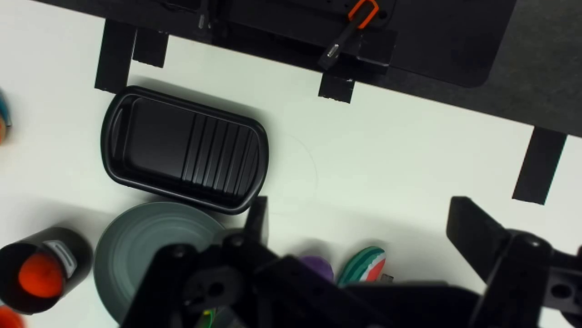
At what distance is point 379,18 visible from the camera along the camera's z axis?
1.532ft

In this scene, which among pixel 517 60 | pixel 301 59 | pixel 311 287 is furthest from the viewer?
pixel 517 60

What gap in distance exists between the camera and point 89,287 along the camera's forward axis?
1.911 feet

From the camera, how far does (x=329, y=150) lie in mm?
518

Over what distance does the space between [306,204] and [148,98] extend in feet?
0.95

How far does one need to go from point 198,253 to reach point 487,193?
0.52 m

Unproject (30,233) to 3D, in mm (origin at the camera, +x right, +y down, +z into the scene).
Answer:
(-449, 117, 572)

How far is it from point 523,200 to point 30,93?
2.588 feet

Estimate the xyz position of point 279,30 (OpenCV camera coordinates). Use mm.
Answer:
(-19, -194, 482)

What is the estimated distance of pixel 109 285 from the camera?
1.824ft

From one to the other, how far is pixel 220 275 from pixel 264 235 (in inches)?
1.05

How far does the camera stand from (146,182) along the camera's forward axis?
52.0 cm

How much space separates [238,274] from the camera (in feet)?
0.35

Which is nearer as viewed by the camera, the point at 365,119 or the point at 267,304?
the point at 267,304

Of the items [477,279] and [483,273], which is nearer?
[483,273]

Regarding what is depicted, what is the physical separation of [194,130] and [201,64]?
101 millimetres

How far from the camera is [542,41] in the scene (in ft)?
3.89

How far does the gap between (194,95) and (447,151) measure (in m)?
0.40

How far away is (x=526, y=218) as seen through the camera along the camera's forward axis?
1.698 ft

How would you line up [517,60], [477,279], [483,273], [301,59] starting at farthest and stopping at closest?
1. [517,60]
2. [477,279]
3. [301,59]
4. [483,273]

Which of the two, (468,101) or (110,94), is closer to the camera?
(110,94)

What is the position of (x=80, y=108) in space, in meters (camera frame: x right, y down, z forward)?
(-0.338, -0.090, 0.530)

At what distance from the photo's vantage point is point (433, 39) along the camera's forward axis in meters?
0.47
